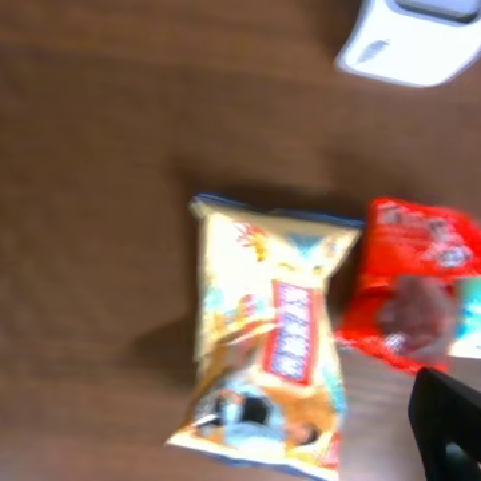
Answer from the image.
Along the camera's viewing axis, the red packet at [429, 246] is 33.6 cm out.
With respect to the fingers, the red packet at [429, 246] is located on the right.
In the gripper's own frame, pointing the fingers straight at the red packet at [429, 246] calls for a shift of 17.8 cm to the right and 7.9 cm down.
